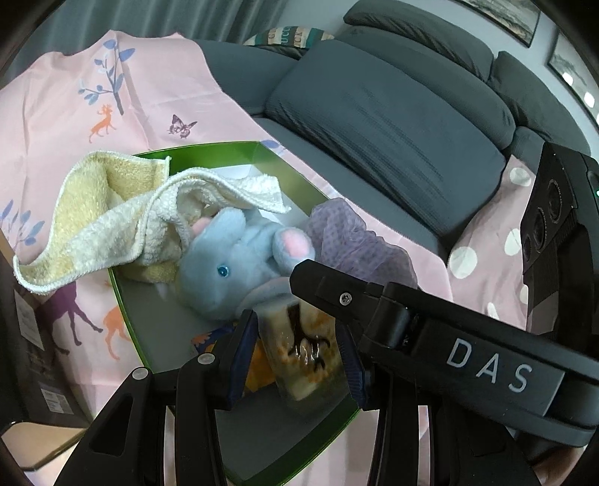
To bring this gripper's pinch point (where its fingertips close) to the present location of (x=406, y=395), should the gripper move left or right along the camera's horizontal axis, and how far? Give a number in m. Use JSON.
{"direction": "right", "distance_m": 0.033}

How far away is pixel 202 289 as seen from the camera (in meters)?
0.134

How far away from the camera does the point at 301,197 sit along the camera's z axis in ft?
0.801

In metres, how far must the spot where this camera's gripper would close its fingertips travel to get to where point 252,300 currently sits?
0.030

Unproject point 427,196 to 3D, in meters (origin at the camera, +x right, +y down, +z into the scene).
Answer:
(0.297, -0.136, 0.454)

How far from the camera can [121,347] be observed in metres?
0.125

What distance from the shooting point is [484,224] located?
37.3 cm

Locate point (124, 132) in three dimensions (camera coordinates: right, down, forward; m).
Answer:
(-0.290, -0.208, 0.265)

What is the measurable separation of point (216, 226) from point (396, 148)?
482mm

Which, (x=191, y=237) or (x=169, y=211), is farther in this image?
(x=191, y=237)

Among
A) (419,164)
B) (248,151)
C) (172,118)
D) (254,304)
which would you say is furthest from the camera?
(419,164)

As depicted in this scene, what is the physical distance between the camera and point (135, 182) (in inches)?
6.60

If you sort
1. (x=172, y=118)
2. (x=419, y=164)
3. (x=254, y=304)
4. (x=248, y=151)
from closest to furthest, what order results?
(x=254, y=304) < (x=248, y=151) < (x=172, y=118) < (x=419, y=164)

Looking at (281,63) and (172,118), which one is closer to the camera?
(172,118)

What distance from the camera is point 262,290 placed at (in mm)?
143

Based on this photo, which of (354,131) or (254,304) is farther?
(354,131)

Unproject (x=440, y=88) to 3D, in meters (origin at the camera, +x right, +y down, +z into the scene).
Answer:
(0.414, -0.486, 0.438)

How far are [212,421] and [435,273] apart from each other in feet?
1.199

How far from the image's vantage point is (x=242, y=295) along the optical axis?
0.466 ft

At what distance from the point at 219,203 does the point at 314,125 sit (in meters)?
0.487

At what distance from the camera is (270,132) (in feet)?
1.722

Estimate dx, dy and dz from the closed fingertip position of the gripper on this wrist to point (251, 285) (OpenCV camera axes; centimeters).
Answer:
(-2.9, -1.6, 1.5)

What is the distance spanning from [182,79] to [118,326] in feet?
1.557

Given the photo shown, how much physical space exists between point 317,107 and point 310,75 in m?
0.126

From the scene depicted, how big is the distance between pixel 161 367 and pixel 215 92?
50.8 centimetres

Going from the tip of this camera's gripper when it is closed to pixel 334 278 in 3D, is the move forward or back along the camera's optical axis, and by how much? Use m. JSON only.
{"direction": "back", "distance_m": 0.045}

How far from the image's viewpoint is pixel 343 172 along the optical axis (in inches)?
19.97
